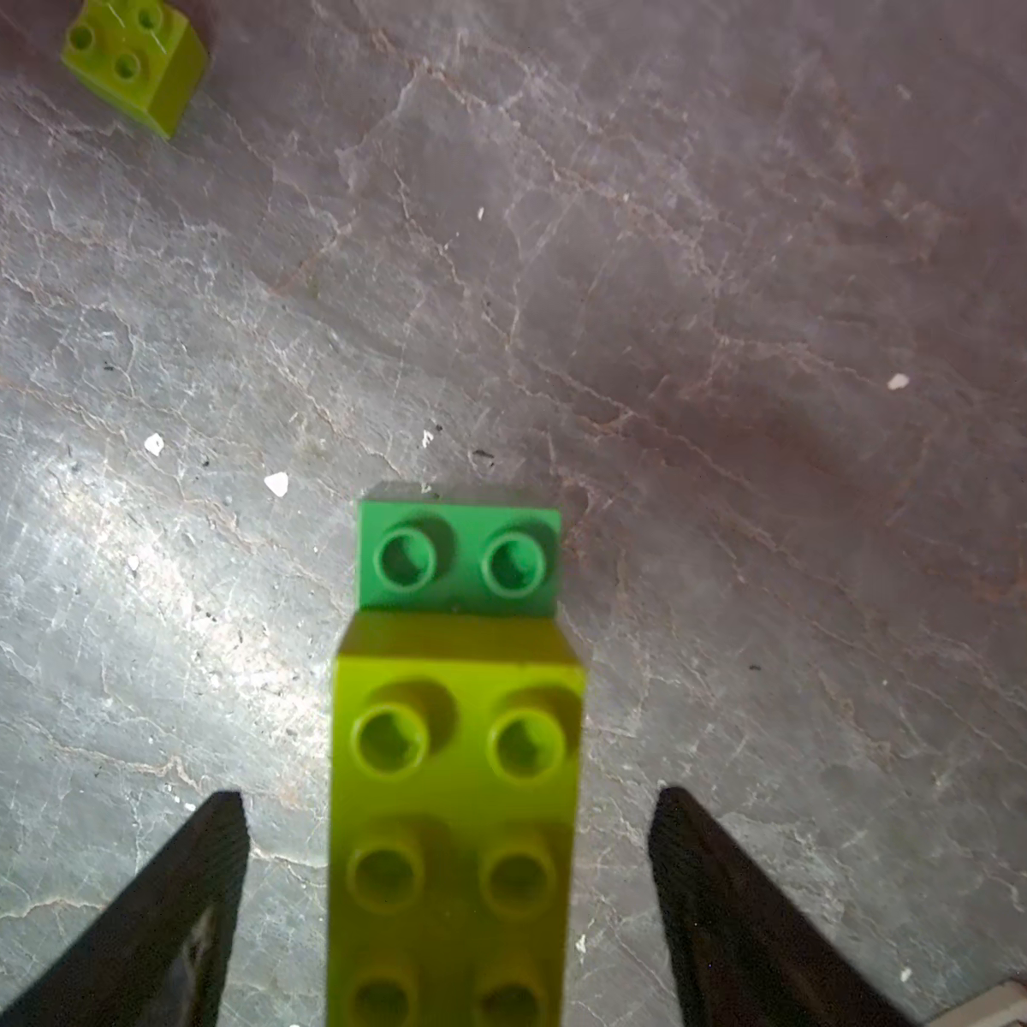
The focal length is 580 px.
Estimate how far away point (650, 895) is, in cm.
24.1
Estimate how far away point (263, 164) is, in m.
0.212
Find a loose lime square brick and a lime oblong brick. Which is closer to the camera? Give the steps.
Loose lime square brick: pixel (134, 63), depth ≈ 18.9 cm
Lime oblong brick: pixel (461, 888), depth ≈ 7.1 cm
Comparison: 7.1 < 18.9
Closer to the camera: lime oblong brick
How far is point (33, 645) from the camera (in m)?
0.227
